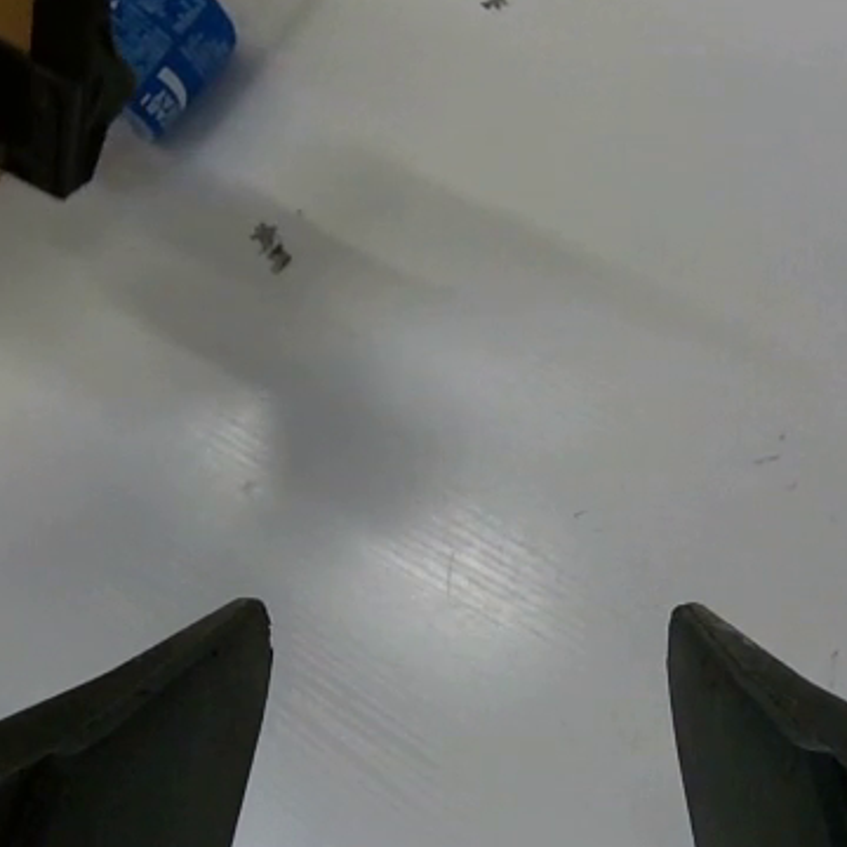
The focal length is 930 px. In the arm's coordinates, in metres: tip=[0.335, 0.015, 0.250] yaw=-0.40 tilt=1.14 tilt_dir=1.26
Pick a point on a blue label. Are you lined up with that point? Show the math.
Blue label: pixel (175, 34)
Spot straight below the gripper: (596, 699)
Offset right in the picture ≈ -0.191 m
Offset up in the picture ≈ 0.310 m
Picture right, in the arm's axes = (cos(yaw), sin(yaw)) = (cos(-0.40), sin(-0.40)) = (0.921, -0.389)
Picture up, in the arm's axes = (-sin(yaw), cos(yaw)) = (0.389, 0.921)
Move = offset right × picture right + offset up × picture up = -0.191 × (0.921, -0.389) + 0.310 × (0.389, 0.921) = (-0.055, 0.360) m
Target = tip + move = (0.335, 0.015) + (-0.055, 0.360) = (0.280, 0.375) m
Distance to move = √((-0.055)² + 0.360²) = 0.364 m
Lined up (within 0.02 m)? 0.364 ≥ 0.02, so no
